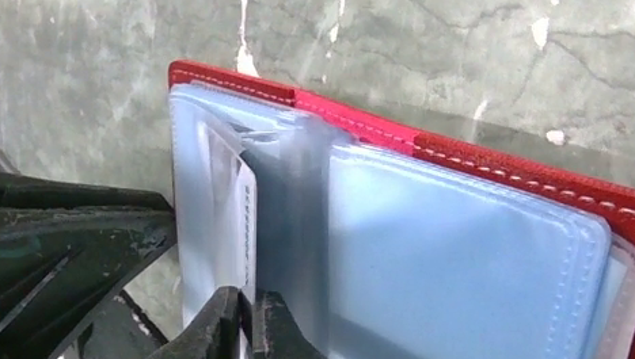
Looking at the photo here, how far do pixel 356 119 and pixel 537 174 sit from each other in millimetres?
44

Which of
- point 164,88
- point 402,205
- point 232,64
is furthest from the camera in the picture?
point 164,88

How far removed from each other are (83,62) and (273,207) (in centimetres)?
15.2

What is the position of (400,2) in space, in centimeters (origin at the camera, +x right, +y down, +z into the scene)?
(1.6, -3.5, 12.3)

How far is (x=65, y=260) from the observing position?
0.186 m

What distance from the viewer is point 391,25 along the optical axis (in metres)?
0.126

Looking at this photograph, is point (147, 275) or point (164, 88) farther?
point (147, 275)

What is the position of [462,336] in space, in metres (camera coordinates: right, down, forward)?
(0.028, 0.030, 0.113)

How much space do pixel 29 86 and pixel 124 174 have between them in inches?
4.62

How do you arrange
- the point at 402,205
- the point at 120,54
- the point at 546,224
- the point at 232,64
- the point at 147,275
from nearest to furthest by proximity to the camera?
the point at 546,224 → the point at 402,205 → the point at 232,64 → the point at 120,54 → the point at 147,275

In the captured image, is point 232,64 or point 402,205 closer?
point 402,205

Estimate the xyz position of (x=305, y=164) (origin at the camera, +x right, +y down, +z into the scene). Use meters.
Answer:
(-0.003, -0.003, 0.138)

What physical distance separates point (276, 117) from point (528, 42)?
63 mm

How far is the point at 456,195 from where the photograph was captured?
0.357 feet

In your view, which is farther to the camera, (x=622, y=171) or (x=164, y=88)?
(x=164, y=88)

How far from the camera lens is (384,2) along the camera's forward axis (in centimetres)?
12.6

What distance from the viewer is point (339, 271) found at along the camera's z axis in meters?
0.135

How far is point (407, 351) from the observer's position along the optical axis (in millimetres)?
124

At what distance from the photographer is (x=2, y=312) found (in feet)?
0.584

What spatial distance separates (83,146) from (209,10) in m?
0.138

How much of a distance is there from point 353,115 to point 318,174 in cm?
1.5

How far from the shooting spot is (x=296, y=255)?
5.71 inches

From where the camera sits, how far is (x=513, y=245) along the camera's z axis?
10.2 cm
